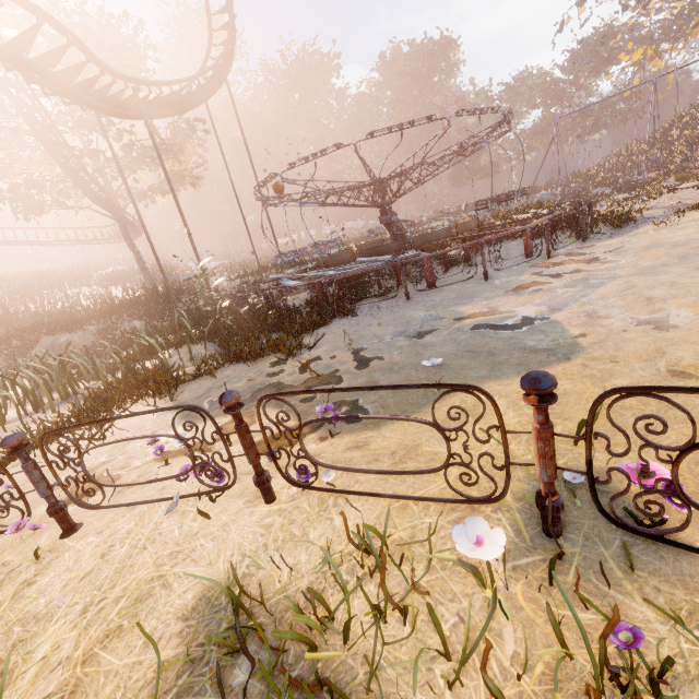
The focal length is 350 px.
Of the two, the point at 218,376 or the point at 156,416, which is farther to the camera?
the point at 218,376

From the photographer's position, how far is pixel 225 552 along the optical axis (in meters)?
2.46

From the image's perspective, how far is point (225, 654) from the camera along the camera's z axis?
68.1 inches

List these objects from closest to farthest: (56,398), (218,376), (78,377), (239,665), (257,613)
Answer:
1. (239,665)
2. (257,613)
3. (218,376)
4. (56,398)
5. (78,377)

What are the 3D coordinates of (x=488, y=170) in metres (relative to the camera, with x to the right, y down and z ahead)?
(19.75, -25.32, 49.56)

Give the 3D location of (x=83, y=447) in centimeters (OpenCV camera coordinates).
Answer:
(-385, 141, 505)

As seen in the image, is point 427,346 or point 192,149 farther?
point 192,149

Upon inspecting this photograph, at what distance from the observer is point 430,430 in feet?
10.7

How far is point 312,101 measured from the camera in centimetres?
6750

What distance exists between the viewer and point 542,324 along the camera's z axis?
16.4ft

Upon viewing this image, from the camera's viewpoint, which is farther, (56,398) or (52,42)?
(52,42)

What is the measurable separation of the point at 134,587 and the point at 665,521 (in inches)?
128

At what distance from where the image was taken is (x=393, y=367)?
4934mm

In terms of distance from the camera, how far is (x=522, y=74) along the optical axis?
61.6 metres

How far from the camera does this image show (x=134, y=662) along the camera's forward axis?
195cm

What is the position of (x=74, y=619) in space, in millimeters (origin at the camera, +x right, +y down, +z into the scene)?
(-1848, 1819, 2352)

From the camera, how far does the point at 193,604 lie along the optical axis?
216 cm

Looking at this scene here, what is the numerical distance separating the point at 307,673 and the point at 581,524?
5.37 ft

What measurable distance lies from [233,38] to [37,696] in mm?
28588

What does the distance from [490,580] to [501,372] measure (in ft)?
8.83

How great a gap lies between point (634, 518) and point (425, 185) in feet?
260

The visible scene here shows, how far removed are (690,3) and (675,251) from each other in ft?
172

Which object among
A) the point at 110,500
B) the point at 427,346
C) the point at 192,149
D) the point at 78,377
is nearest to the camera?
the point at 110,500
